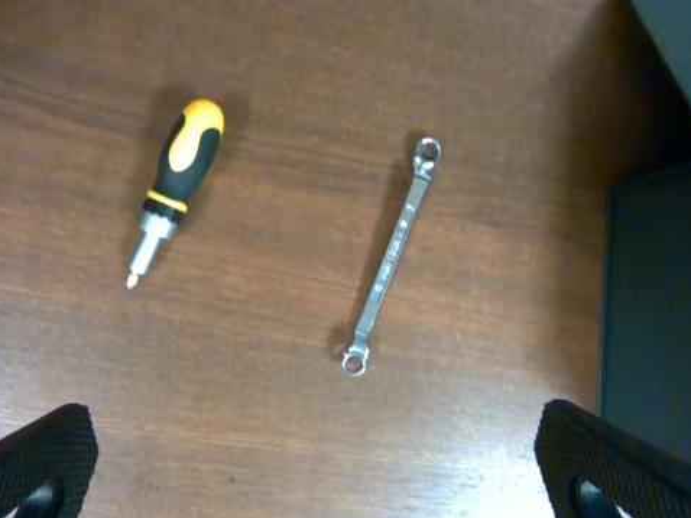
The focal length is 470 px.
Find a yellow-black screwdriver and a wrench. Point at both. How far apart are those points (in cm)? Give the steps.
Yellow-black screwdriver: pixel (188, 154), depth ≈ 26.9 cm
Wrench: pixel (354, 361), depth ≈ 31.1 cm
Gap in the image plane ≈ 16.1 cm
Depth gap = 31.1 - 26.9 = 4.2 cm
Total distance = sqrt(gap in the image plane^2 + depth gap^2) = sqrt(16.1^2 + 4.2^2) = 16.6 cm
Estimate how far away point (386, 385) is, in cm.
31.4
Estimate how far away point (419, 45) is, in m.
0.33
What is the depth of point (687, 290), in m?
0.28
